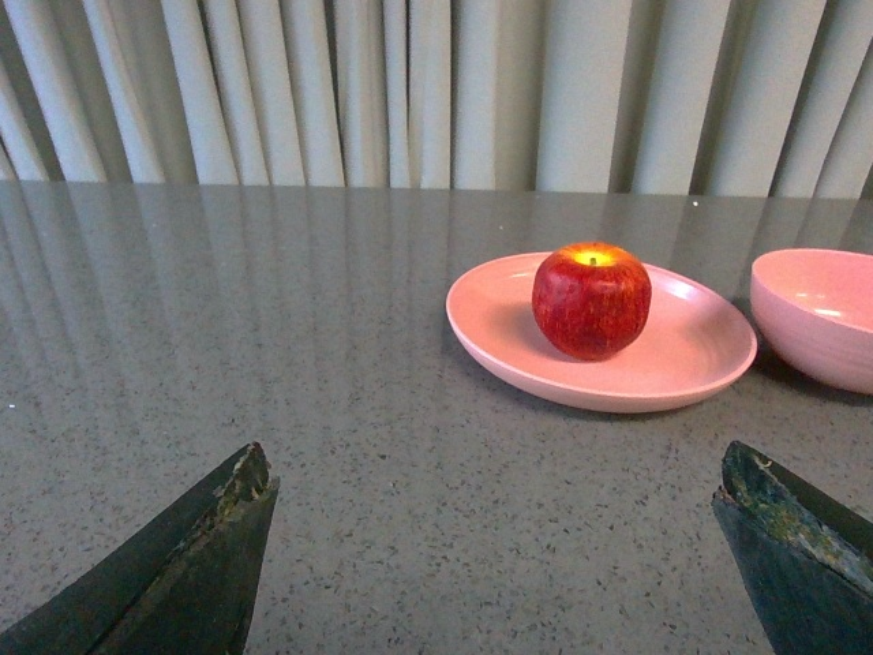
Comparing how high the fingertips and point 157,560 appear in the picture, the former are higher.
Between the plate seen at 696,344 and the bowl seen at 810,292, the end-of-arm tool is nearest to the plate.
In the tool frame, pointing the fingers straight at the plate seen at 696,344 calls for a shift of 16.4 cm to the right and 11.6 cm down.
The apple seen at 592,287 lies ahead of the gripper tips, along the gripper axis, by 20.3 cm.
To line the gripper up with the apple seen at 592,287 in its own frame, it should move 8.0 cm to the right and 6.1 cm down.
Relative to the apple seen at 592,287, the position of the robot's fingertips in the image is lower.
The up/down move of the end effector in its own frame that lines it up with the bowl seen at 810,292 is 9.6 cm down.
